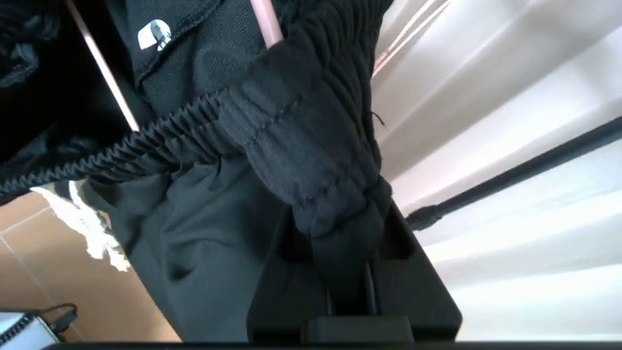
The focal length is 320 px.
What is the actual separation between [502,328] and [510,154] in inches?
26.50

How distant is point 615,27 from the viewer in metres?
0.406

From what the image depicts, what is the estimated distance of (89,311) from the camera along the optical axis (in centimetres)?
91.7

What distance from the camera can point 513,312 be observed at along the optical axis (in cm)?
90.2

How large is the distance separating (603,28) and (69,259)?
1.330 metres

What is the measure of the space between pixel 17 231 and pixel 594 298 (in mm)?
1552

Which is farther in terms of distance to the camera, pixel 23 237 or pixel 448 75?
pixel 23 237

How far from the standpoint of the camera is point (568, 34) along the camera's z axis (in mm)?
440

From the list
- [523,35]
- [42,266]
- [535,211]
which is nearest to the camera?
[523,35]

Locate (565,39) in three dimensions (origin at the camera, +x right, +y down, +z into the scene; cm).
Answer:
(37.4, -20.0, 44.5)

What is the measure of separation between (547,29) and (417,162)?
0.386 metres

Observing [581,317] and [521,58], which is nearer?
[521,58]

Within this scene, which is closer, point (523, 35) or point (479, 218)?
point (523, 35)

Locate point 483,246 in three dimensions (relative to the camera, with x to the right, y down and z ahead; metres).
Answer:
(0.464, 0.186, 0.819)

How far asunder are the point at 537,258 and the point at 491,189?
1.552 ft

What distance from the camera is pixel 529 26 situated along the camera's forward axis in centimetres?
46.3

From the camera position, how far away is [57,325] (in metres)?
0.719

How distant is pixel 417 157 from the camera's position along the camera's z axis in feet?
2.516

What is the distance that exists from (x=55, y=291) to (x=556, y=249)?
4.368 ft

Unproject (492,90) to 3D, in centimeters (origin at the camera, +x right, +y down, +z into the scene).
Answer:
(33.3, -15.4, 55.8)

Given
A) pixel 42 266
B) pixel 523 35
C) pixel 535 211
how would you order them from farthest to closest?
pixel 42 266, pixel 535 211, pixel 523 35

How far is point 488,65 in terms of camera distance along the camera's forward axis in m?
0.534

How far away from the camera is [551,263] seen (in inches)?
28.30
